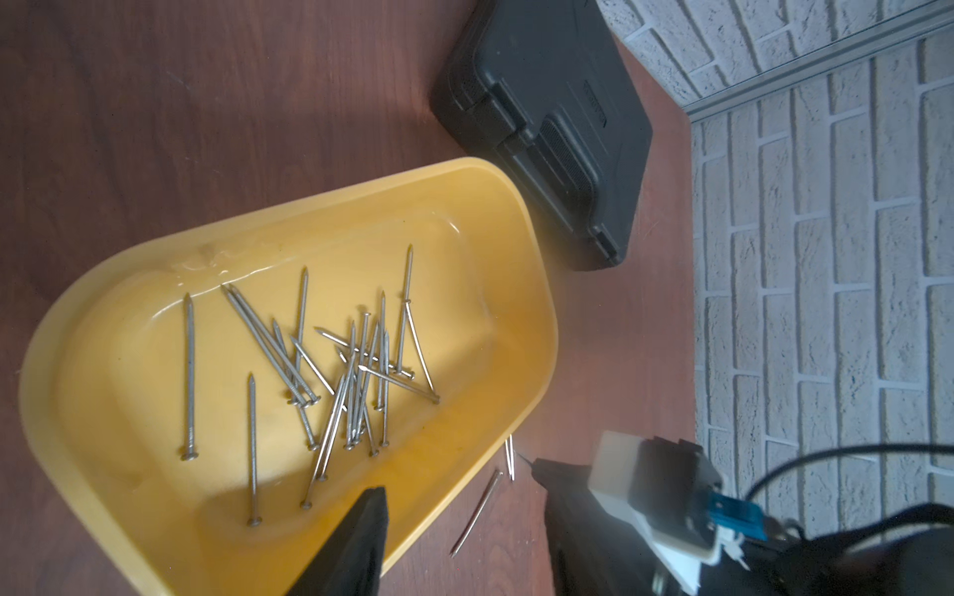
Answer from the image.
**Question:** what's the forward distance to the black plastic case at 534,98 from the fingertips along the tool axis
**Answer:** Roughly 0.222m.

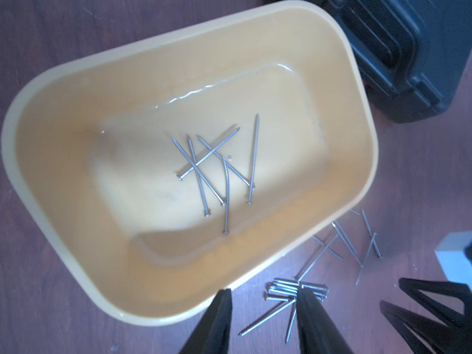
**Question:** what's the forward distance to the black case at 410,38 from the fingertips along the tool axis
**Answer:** Roughly 0.174m.

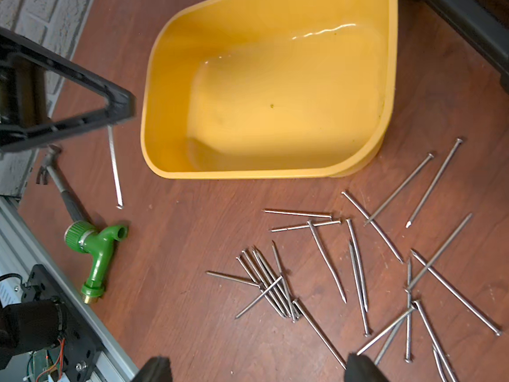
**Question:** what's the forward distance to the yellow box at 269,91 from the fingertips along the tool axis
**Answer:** Roughly 0.264m.

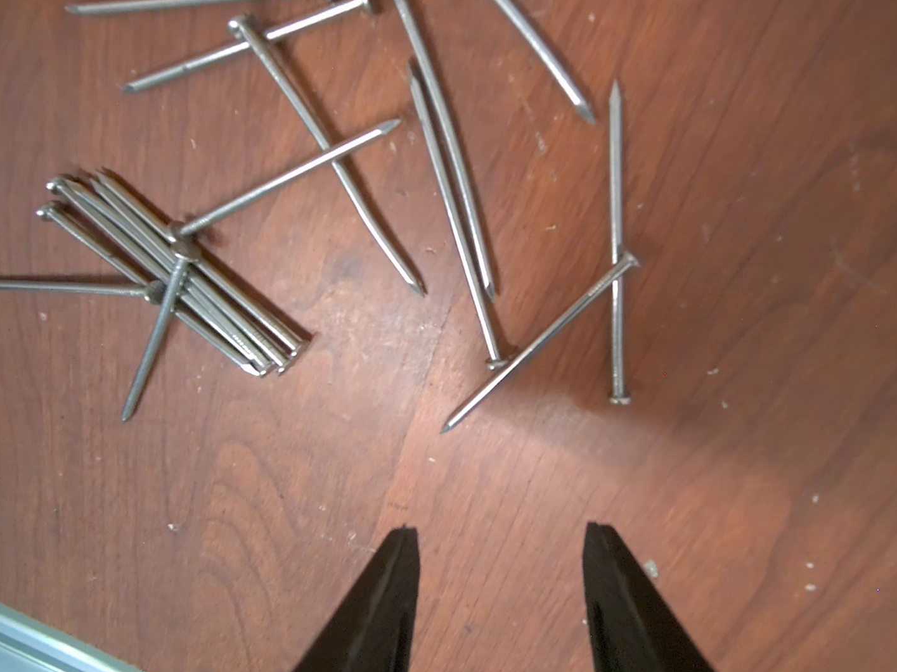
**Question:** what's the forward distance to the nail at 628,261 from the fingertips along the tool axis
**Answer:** Roughly 0.034m.

